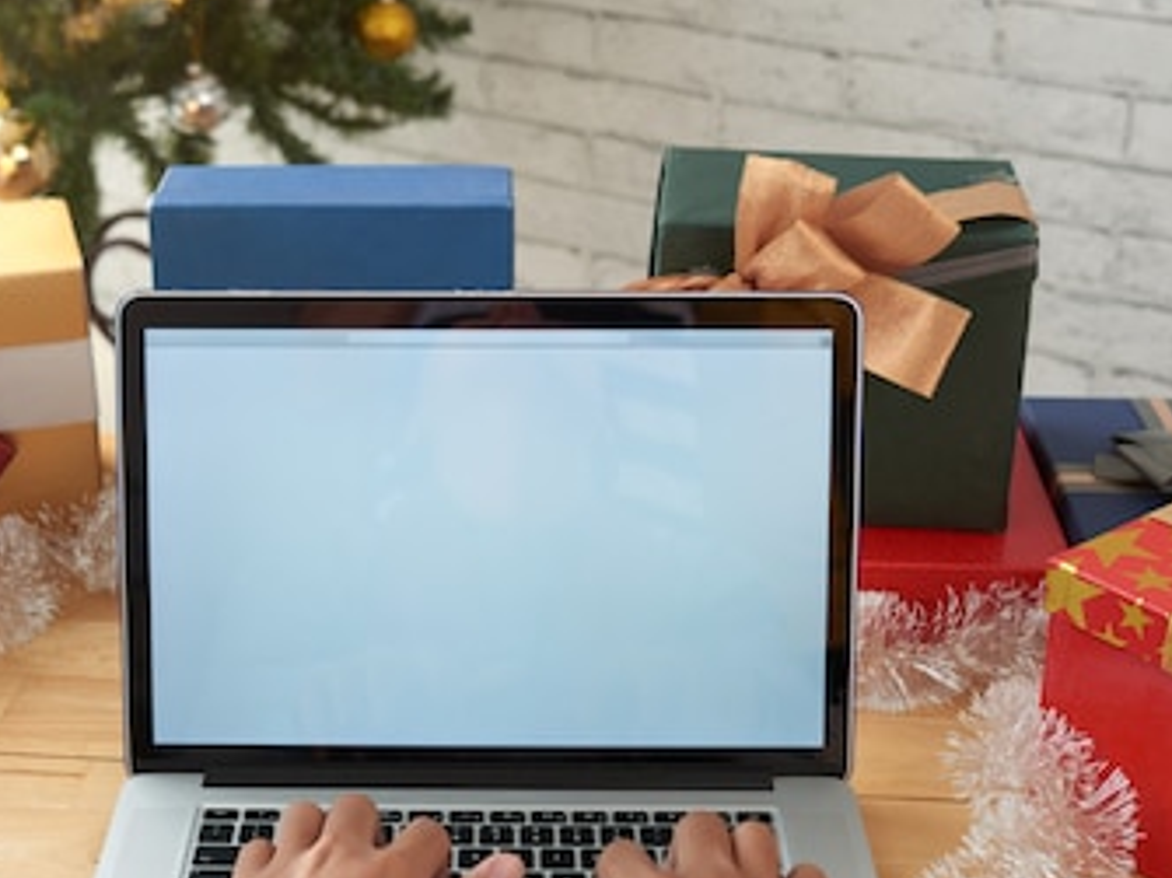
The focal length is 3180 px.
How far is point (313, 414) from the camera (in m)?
1.438
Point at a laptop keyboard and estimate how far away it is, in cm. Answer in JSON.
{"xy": [474, 837], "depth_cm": 140.4}
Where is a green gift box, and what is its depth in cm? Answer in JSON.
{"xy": [897, 299], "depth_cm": 155.5}
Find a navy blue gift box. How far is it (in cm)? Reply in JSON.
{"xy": [334, 225], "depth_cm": 162.2}
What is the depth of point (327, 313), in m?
1.436
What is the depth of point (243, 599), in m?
1.442
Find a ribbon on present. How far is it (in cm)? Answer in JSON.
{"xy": [858, 253], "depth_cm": 156.6}
